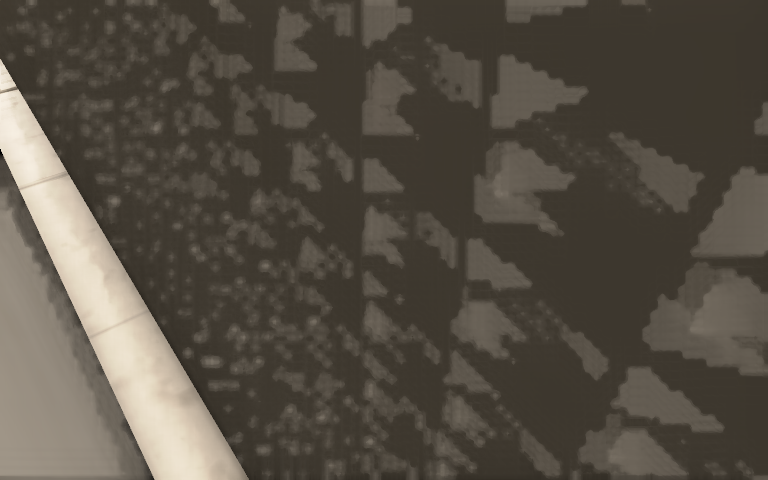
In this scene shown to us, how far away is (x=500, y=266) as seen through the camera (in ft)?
0.315

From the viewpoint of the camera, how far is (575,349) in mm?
89

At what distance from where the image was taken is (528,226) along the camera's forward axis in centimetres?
8.6

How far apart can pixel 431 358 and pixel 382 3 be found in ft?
0.259

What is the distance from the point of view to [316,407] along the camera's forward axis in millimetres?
238

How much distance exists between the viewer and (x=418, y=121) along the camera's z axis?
98 millimetres

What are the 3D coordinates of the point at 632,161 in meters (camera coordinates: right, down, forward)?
(0.030, -0.010, 0.067)

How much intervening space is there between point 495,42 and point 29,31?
63.4 cm

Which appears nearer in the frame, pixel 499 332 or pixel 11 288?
pixel 499 332

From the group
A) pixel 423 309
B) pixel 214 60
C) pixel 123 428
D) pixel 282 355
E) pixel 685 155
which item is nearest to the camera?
pixel 685 155

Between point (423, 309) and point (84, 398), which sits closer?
point (423, 309)

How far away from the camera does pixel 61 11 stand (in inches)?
13.97

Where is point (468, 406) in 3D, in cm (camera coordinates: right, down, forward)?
(1.9, 3.8, 12.6)

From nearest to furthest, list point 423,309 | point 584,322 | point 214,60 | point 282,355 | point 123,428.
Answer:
point 584,322 < point 423,309 < point 214,60 < point 282,355 < point 123,428

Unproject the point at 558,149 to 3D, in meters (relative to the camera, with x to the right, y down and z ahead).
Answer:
(0.024, -0.012, 0.076)

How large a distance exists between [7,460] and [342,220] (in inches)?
3.24

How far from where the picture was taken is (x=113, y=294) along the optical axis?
782 millimetres

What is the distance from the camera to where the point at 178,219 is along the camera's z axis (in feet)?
1.047

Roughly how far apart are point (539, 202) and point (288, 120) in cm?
8.1

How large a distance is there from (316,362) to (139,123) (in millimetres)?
176

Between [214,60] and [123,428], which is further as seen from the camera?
[123,428]

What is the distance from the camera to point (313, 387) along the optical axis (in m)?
0.228

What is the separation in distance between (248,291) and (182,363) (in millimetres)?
480
